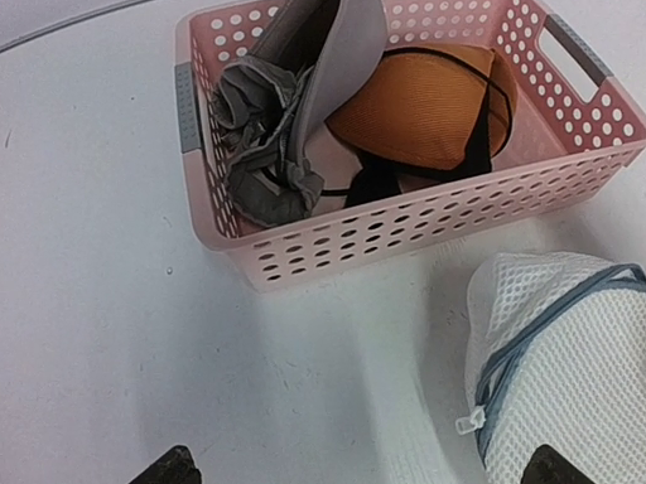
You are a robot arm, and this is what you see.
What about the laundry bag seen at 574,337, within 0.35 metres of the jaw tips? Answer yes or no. yes
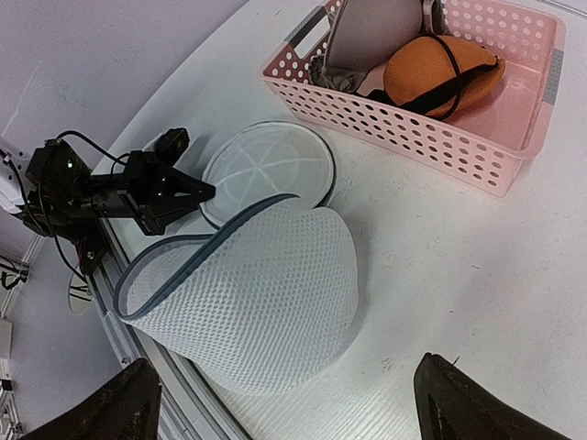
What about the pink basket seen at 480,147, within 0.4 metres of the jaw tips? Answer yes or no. yes
